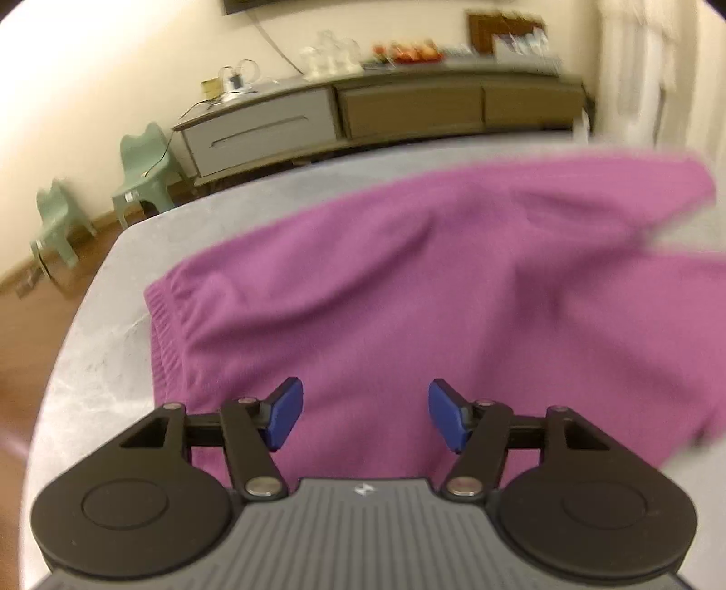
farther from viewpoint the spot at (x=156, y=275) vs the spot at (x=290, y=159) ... the spot at (x=290, y=159)
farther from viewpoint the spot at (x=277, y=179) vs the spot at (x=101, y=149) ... the spot at (x=101, y=149)
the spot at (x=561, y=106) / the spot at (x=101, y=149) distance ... 222cm
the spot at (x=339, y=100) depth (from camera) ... 107cm
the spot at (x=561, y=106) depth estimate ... 111cm
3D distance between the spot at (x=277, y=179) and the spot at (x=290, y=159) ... 87cm
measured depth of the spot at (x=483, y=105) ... 111cm
